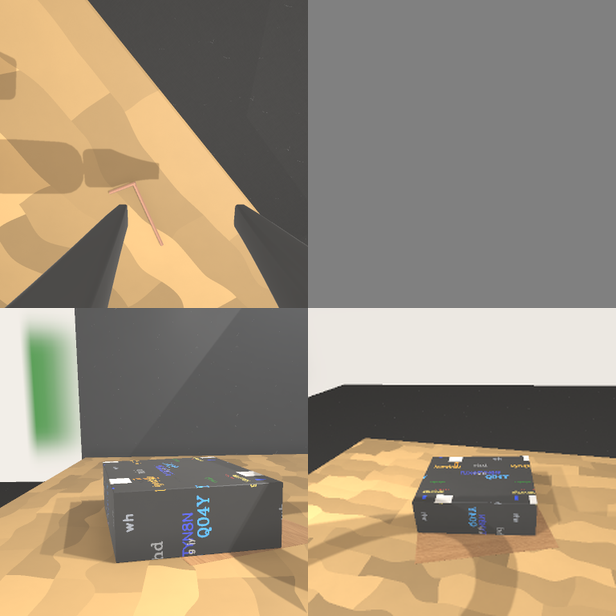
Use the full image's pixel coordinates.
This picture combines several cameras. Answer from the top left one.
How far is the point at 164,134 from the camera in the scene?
0.211 m

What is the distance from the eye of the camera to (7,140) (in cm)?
21.6

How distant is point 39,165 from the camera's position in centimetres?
22.2

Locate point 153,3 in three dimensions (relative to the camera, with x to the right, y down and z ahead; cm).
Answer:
(0.0, -58.6, 87.8)

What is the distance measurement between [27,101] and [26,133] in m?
0.030

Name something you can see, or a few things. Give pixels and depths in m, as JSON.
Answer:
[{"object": "hex key", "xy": [143, 205], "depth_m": 0.227}]

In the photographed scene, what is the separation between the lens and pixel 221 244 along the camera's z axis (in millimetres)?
241

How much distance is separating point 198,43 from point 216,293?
2.944 feet

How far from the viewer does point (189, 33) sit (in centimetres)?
90.2

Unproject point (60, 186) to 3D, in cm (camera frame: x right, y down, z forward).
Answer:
(-9.4, 3.2, 22.7)

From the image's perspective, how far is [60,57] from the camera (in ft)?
0.643

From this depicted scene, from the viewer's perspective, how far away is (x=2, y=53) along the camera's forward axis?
0.196 metres

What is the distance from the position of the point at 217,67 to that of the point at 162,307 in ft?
2.938

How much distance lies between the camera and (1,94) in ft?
0.674

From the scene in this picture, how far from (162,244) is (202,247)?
4.4cm

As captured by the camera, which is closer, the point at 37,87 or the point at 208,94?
the point at 37,87

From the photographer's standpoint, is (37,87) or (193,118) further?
(193,118)
